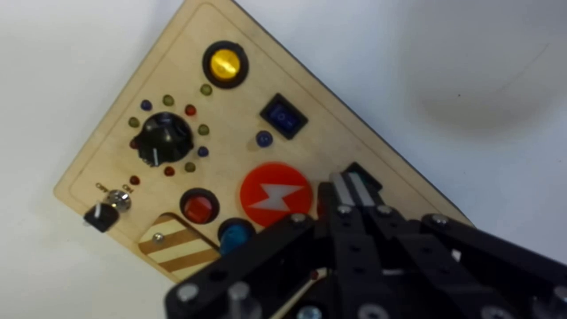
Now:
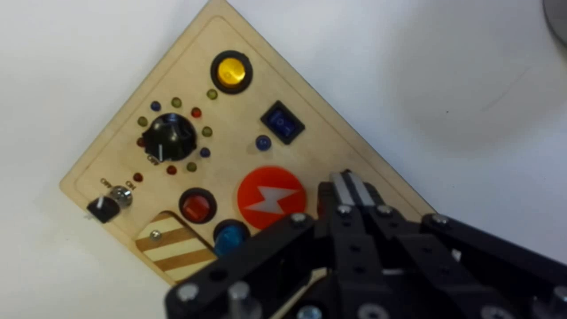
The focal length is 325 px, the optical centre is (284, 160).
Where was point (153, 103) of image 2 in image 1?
[143, 102]
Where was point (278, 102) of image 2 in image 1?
[278, 94]
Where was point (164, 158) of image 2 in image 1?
[159, 162]
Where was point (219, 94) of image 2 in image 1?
[214, 89]
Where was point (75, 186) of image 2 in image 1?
[70, 192]
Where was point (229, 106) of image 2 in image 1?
[225, 102]
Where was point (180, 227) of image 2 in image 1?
[182, 228]
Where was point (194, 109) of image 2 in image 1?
[187, 106]
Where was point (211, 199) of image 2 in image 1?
[213, 198]
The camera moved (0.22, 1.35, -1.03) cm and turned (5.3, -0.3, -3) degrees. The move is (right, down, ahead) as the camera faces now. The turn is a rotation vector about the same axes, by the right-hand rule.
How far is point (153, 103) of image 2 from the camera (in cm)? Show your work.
Match in image 1: (143, 102)
Lens distortion: small
With the camera's turn undone = (143, 102) rotated by (-5.3, 0.3, 3) degrees = (149, 126)
Shift in y = 126 - 103 = 23 px
Pixels from centre = 126 - 160 = -34 px
Depth = (focal length * move down - pixels from centre * move ahead) / shift = (325 * 1.35 - (-34) * (-1.03)) / 23 = (438.75 - 35.02) / 23 = 403.73 / 23 = 17.6 cm
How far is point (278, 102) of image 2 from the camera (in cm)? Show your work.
Match in image 1: (278, 94)
Lens distortion: small
With the camera's turn undone = (278, 94) rotated by (-5.3, 0.3, 3) degrees = (282, 125)
Shift in y = 125 - 102 = 23 px
Pixels from centre = 125 - 160 = -35 px
Depth = (focal length * move down - pixels from centre * move ahead) / shift = (325 * 1.35 - (-35) * (-1.03)) / 23 = (438.75 - 36.05) / 23 = 402.7 / 23 = 17.5 cm
